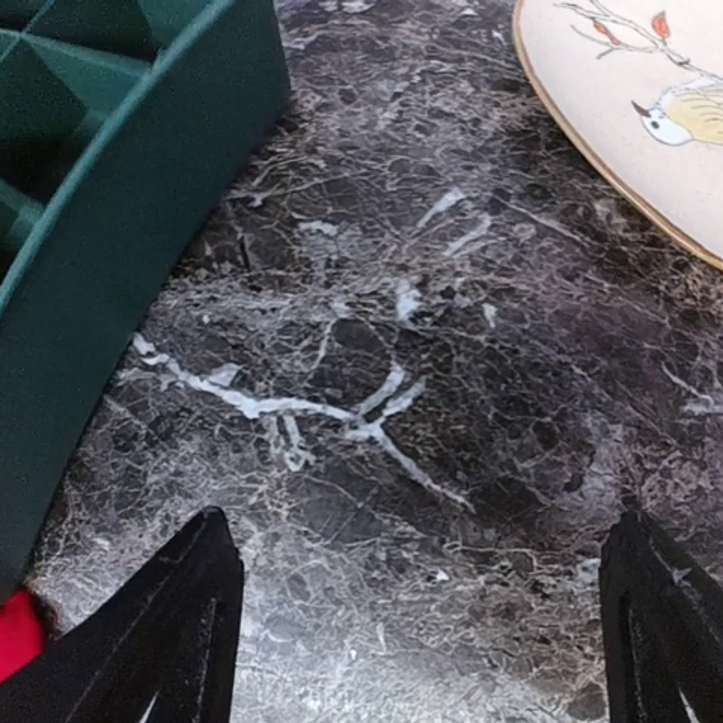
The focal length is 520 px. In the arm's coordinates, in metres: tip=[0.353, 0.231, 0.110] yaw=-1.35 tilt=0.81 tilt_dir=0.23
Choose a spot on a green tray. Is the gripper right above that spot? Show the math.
Green tray: at (89, 112)
Spot straight below the gripper: (425, 506)
Gap right in the picture ~ -0.173 m
Gap up in the picture ~ 0.183 m
Picture right, in the arm's axes = (cos(yaw), sin(yaw)) = (cos(-1.35), sin(-1.35)) = (0.219, -0.976)
Picture up, in the arm's axes = (-sin(yaw), cos(yaw)) = (0.976, 0.219)
Move = gap right * picture right + gap up * picture up = -0.173 * (0.219, -0.976) + 0.183 * (0.976, 0.219) = (0.141, 0.209) m
Goal = tip + move = (0.353, 0.231) + (0.141, 0.209) = (0.494, 0.440) m
Distance to move = sqrt(0.141**2 + 0.209**2) = 0.252 m
Lined up (within 0.02 m)? 0.252 >= 0.02, so no
